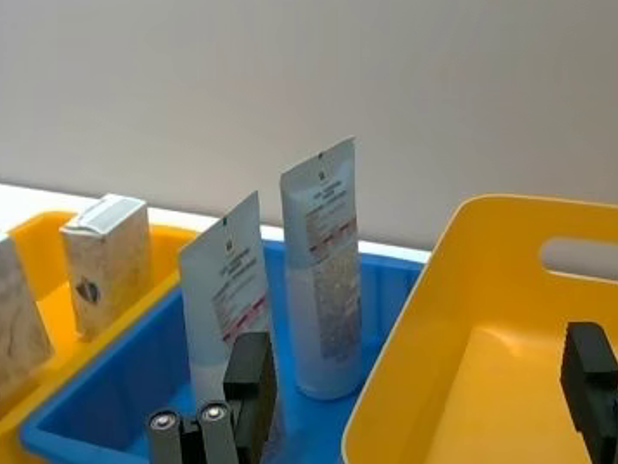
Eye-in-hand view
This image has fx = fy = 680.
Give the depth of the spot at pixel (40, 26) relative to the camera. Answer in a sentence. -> The spot at pixel (40, 26) appears at a camera distance of 28.5 inches.
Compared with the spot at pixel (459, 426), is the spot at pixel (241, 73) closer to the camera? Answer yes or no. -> No.
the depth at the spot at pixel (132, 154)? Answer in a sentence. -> The spot at pixel (132, 154) lies at roughly 29.7 inches from the camera.
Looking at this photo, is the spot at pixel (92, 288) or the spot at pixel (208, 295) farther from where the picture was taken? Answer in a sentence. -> In this photo, of the spot at pixel (92, 288) and the spot at pixel (208, 295), the more distant one is the spot at pixel (92, 288).
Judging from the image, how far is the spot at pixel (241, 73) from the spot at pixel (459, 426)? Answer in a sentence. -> Measured in 3D, the distance from the spot at pixel (241, 73) to the spot at pixel (459, 426) is 15.3 inches.
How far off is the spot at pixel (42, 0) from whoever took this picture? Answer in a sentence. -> The depth of the spot at pixel (42, 0) is 27.9 inches.
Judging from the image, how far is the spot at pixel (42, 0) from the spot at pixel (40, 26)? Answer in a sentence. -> The distance from the spot at pixel (42, 0) to the spot at pixel (40, 26) is 1.1 inches.
